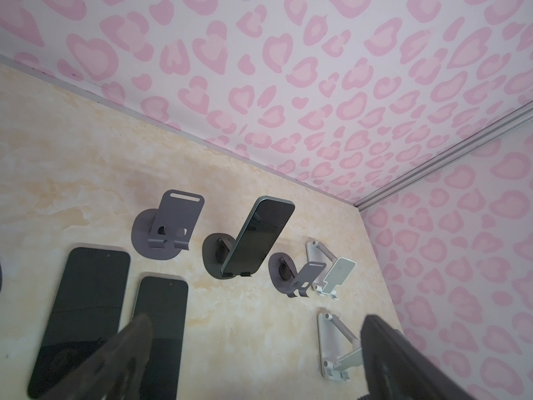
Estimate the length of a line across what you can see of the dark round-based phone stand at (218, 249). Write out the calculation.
Actual size ≈ 7.8 cm
Edge pixels: (218, 233), (218, 278)
Size in the image = 278 - 233 = 45 px
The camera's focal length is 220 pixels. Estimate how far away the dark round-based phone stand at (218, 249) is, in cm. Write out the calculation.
Distance from the camera = focal length * actual size / size in the image = 220 * 7.8 / 45 = 38.1 cm
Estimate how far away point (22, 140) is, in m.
0.315
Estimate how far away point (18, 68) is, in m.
0.364
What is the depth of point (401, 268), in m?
0.763
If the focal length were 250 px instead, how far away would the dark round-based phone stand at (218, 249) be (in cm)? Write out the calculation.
Distance from the camera = focal length * actual size / size in the image = 250 * 7.8 / 45 = 43.3 cm
